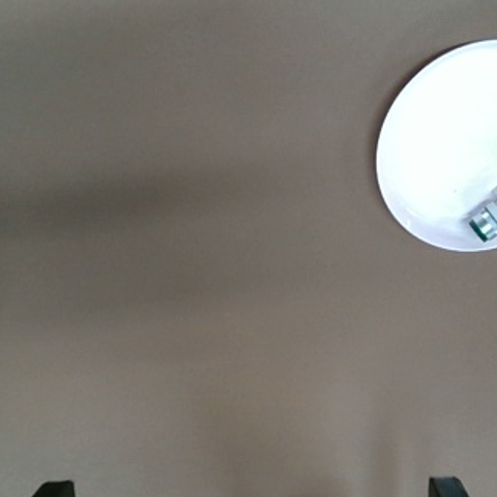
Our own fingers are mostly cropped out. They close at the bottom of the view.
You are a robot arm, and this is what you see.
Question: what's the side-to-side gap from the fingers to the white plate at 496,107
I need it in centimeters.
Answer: 18.6 to the right

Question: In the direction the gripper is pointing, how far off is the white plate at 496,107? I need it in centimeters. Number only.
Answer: 35.5

